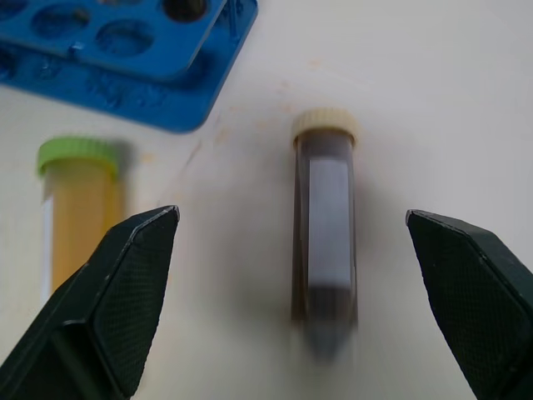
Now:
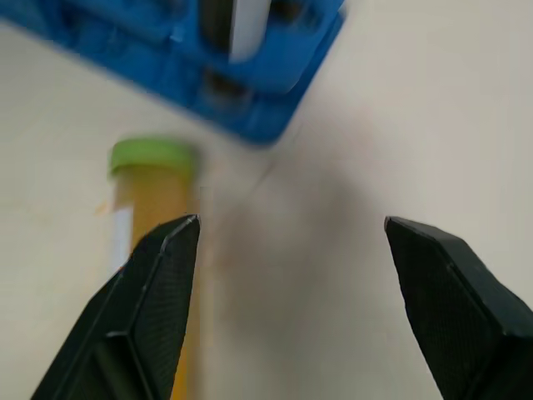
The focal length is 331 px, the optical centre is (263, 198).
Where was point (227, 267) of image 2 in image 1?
hidden
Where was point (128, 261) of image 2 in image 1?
on the gripper
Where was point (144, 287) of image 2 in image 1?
on the gripper
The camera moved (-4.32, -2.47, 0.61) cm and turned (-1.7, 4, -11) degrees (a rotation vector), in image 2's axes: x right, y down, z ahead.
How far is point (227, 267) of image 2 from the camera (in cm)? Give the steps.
Match in image 1: hidden, so can't triangulate
Estimated depth ≈ 15.6 cm
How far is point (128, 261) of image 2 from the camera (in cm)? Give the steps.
Match in image 1: it moves with the camera, so can't triangulate
Estimated depth ≈ 6.9 cm
